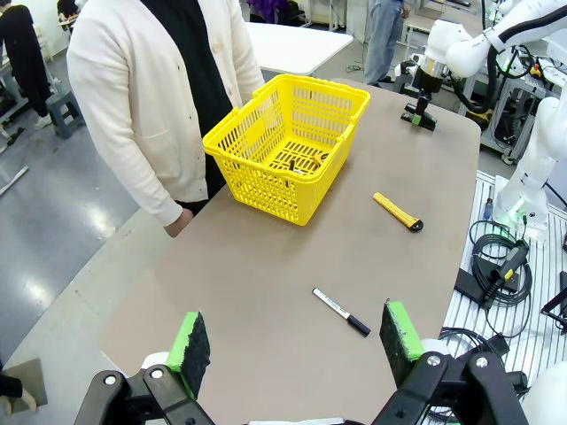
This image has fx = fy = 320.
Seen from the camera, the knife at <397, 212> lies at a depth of 71 centimeters.
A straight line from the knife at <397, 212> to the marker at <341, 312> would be 28 centimeters long.
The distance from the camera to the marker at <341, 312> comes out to 58 centimeters.
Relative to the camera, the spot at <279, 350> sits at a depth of 54 centimeters.
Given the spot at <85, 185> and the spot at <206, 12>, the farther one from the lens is the spot at <85, 185>.
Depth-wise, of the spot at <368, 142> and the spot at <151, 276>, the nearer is the spot at <151, 276>.
